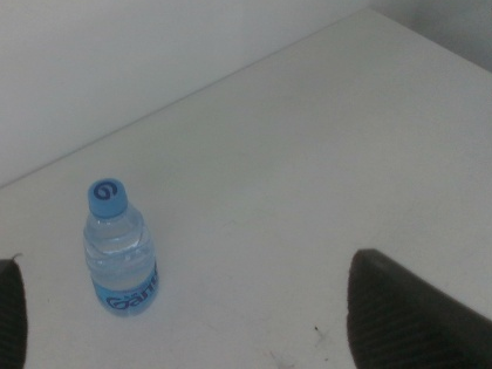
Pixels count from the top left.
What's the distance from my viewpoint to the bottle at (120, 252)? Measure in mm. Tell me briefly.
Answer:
The distance between the lens and the bottle at (120, 252) is 451 millimetres.
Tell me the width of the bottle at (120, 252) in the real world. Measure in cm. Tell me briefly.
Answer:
The width of the bottle at (120, 252) is 6.2 centimetres.
